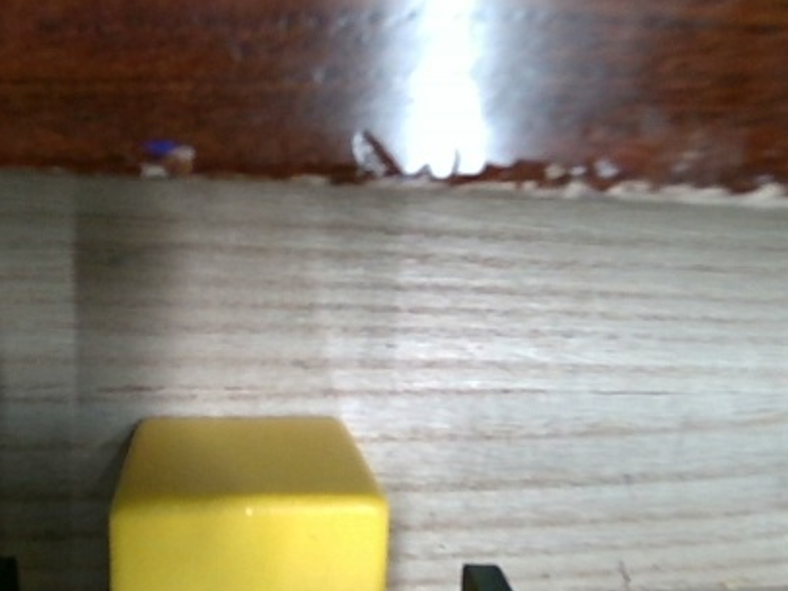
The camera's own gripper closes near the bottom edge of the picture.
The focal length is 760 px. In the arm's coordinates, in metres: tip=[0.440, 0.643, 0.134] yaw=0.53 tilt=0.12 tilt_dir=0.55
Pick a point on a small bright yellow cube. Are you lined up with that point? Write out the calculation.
Small bright yellow cube: at (250, 578)
Spot straight below the gripper: (247, 582)
Error right in the image: about -0.001 m
Error up in the image: about 0.016 m
Image right, in the arm's axes = (cos(yaw), sin(yaw)) = (cos(0.53), sin(0.53)) = (0.863, 0.506)
Image up, in the arm's axes = (-sin(yaw), cos(yaw)) = (-0.506, 0.863)
Move = error right * image right + error up * image up = -0.001 * (0.863, 0.506) + 0.016 * (-0.506, 0.863) = (-0.009, 0.013) m
Target = tip + move = (0.440, 0.643) + (-0.009, 0.013) = (0.431, 0.656) m
Length of the move = sqrt((-0.009)^2 + 0.013^2) = 0.016 m
Lined up (within 0.02 m)? 0.016 < 0.02, so yes
